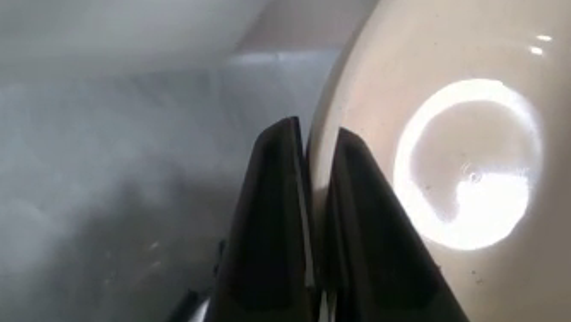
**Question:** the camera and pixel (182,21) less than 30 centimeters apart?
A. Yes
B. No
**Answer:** B. No

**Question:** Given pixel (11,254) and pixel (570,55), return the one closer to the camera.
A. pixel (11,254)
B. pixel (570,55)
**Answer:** B. pixel (570,55)

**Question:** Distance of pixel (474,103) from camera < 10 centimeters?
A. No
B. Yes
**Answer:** A. No

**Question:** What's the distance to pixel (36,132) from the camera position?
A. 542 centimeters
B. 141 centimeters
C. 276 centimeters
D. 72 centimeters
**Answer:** D. 72 centimeters

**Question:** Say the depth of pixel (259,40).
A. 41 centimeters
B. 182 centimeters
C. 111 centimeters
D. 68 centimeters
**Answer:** D. 68 centimeters

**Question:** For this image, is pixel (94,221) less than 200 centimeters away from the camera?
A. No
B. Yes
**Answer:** B. Yes

